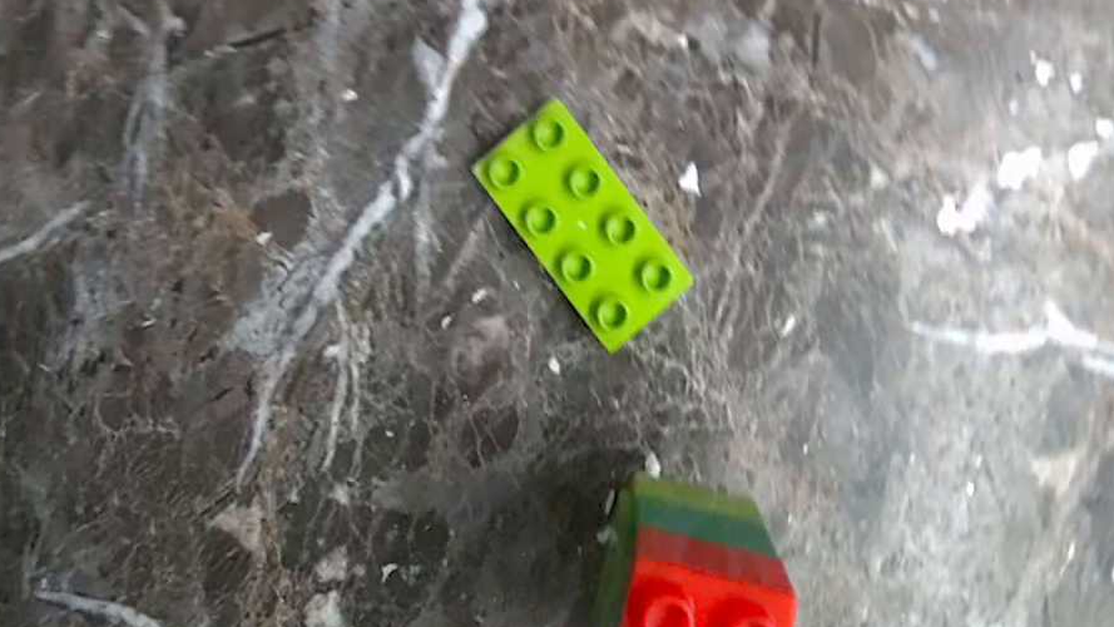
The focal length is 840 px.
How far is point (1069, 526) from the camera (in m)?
0.261
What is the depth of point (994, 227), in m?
0.258
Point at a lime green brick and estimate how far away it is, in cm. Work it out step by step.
Position in the image: (592, 236)
Endpoints: (514, 132), (652, 318)
Apparent size = √((652 − 514)² + (318 − 132)²) = 232 px
Actual size ≈ 6.4 cm
Distance = focal length × actual size ÷ apparent size = 840 × 6.4 ÷ 232 = 23.2 cm
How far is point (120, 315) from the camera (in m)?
0.246
